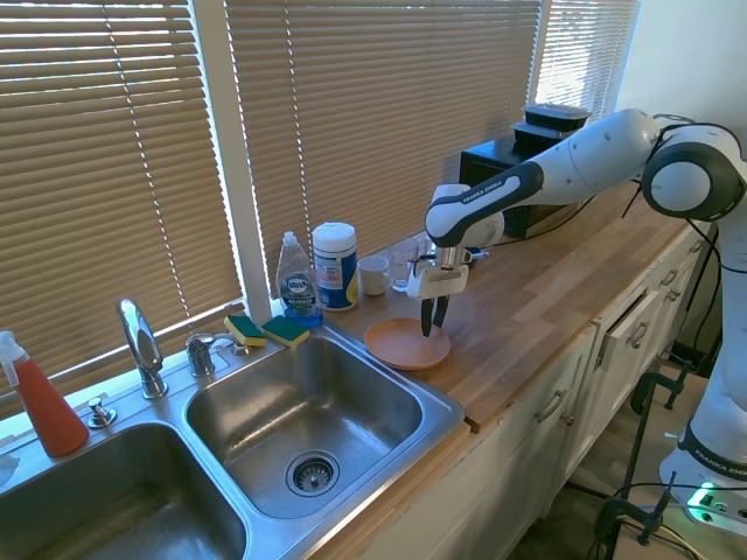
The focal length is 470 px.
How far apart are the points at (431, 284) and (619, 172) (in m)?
0.433
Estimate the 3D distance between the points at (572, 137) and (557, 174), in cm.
6.7
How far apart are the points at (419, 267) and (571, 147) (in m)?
0.381
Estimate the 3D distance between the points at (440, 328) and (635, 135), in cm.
58.2
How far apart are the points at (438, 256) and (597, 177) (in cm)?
37.2
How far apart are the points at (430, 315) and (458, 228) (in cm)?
26.2
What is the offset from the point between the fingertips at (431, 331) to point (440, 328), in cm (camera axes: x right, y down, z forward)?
2.3, -0.8, 0.6
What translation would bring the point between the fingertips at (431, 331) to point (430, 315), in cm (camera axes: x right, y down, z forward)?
-0.8, -4.2, -4.1
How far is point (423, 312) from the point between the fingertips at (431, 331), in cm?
6.4
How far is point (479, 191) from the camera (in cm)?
85.1
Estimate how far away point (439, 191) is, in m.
1.022
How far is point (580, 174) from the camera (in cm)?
76.0
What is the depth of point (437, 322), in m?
1.124
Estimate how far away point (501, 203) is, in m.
0.823
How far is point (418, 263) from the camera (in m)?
1.006
